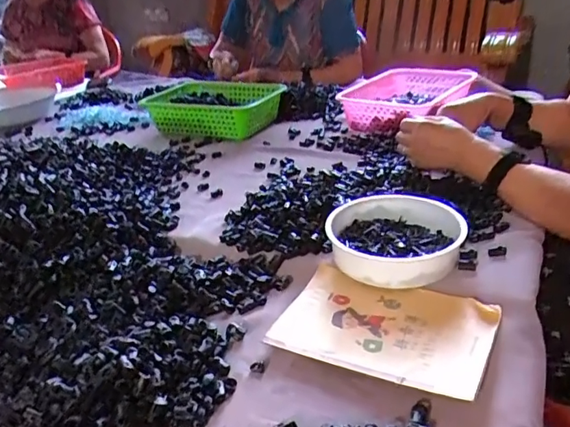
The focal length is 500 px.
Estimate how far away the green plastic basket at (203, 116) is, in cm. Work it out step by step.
Endpoints: (138, 105), (278, 112)
Actual size ≈ 32.2 cm
Apparent size = √((278 − 138)² + (112 − 105)²) = 140 px
Depth = focal length × actual size ÷ apparent size = 500 × 32.2 ÷ 140 = 115.0 cm
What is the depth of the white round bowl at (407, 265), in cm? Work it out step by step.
Endpoints: (325, 232), (468, 232)
Actual size ≈ 17.6 cm
Apparent size = 468 − 325 = 143 px
Depth = focal length × actual size ÷ apparent size = 500 × 17.6 ÷ 143 = 61.5 cm
